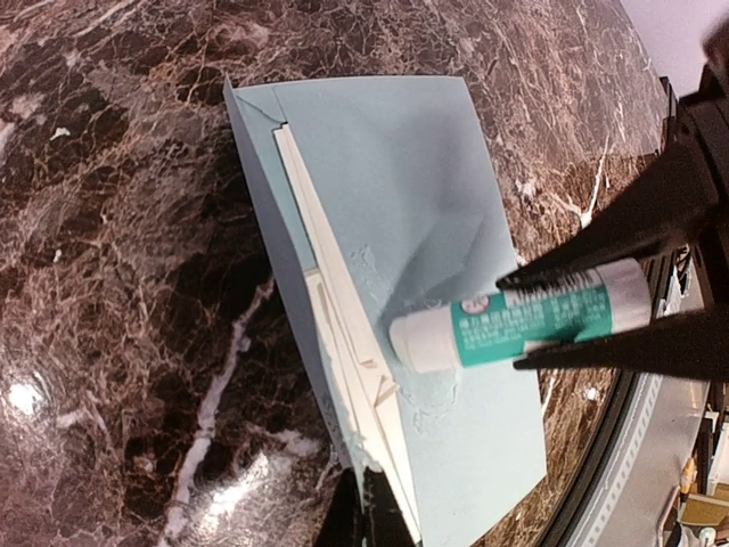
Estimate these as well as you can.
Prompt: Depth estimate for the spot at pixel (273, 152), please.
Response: About 4.6 inches

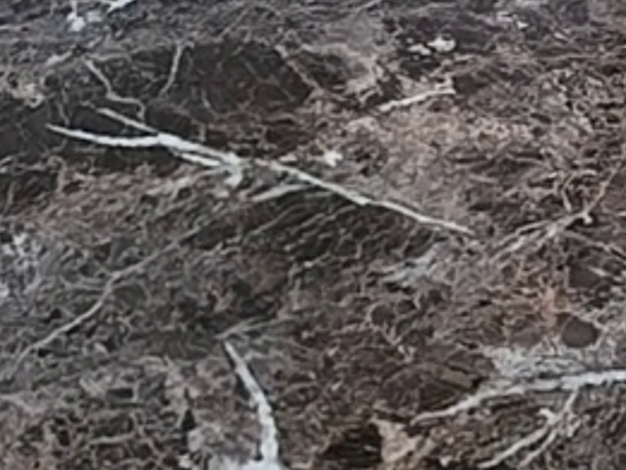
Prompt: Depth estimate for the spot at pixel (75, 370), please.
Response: About 9.7 inches

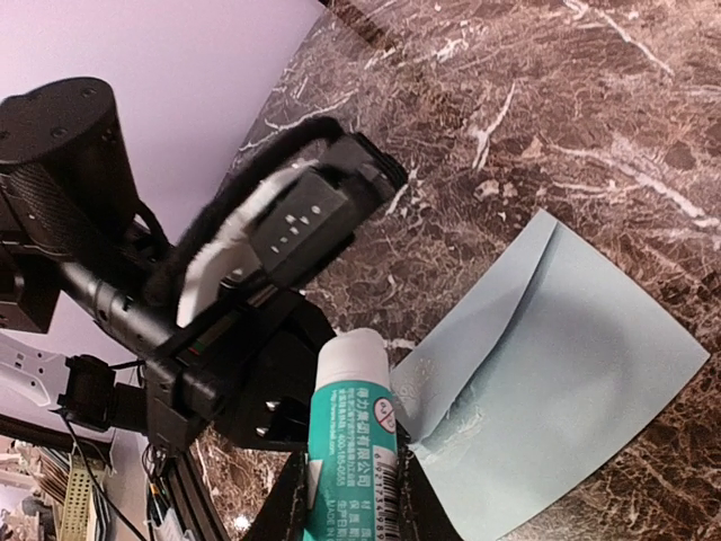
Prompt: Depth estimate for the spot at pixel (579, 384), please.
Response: About 5.5 inches

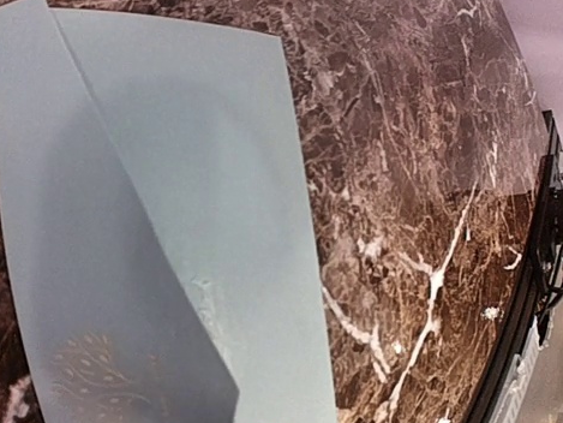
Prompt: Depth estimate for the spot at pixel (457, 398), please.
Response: About 9.7 inches

